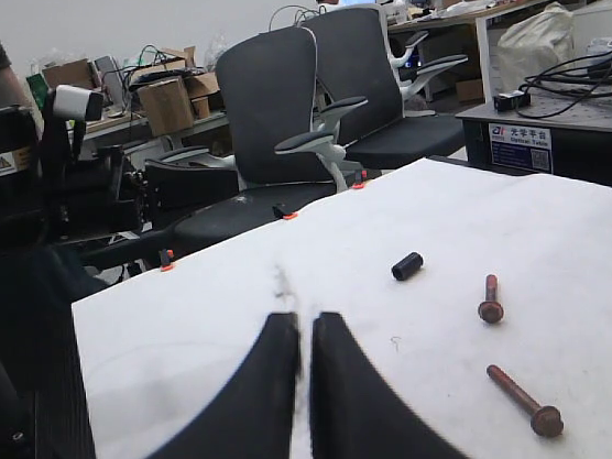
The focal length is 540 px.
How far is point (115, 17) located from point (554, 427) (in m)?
3.70

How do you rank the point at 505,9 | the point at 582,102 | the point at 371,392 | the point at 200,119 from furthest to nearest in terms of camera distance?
the point at 505,9, the point at 200,119, the point at 582,102, the point at 371,392

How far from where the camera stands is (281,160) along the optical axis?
1.76 metres

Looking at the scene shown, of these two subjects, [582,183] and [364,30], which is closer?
[582,183]

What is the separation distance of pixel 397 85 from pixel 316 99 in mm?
497

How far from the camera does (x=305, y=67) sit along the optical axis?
1.76 metres

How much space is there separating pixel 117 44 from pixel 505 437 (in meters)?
3.66

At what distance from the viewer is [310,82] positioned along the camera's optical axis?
1764mm

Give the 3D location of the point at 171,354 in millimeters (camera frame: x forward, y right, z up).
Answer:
(548, -136, -126)

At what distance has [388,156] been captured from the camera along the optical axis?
1.86m

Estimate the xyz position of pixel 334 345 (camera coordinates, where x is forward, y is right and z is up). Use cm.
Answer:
(10.0, 0.5, -2.1)

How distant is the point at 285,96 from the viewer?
5.791ft

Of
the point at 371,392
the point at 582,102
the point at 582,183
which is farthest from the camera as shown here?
the point at 582,102

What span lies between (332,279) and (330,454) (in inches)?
20.65

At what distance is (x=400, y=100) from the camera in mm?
2299

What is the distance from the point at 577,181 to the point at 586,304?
0.28 m

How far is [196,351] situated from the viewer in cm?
54.2

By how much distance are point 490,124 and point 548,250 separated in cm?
36.9

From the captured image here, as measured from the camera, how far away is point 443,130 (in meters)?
1.93

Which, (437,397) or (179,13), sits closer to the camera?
(437,397)

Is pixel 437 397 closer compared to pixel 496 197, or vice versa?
pixel 437 397

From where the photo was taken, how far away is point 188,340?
1.852 feet

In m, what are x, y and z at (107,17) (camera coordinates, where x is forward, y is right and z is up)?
(3.414, -1.272, 1.360)
